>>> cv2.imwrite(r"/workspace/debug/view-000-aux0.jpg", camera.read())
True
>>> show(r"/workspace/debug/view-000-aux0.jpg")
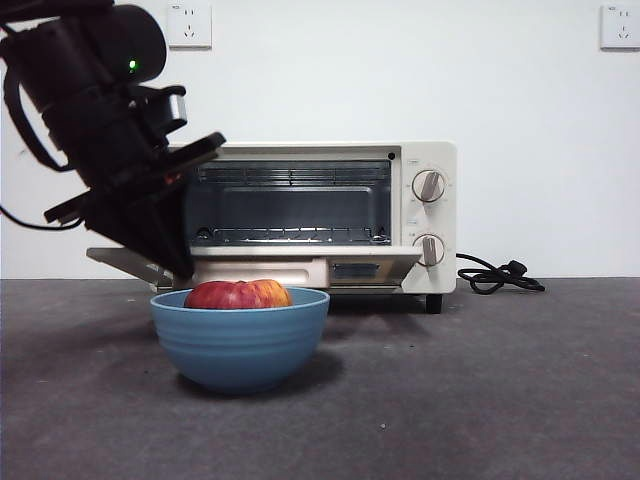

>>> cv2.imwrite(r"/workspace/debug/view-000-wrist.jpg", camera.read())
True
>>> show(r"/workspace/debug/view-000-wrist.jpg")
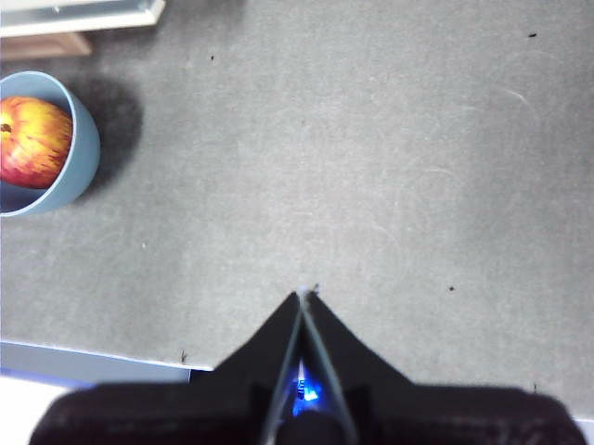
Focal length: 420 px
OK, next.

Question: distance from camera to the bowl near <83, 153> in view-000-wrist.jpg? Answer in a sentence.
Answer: It's 0.329 meters away.

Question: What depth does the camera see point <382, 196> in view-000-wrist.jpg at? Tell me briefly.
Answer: Estimated at 0.308 meters.

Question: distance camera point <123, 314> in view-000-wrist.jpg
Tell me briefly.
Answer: 0.349 meters, roughly.

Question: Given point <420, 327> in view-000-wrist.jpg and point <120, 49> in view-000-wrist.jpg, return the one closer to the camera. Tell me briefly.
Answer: Point <420, 327> in view-000-wrist.jpg, by the look of it.

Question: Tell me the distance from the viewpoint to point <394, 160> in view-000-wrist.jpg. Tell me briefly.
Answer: Close to 0.309 meters.

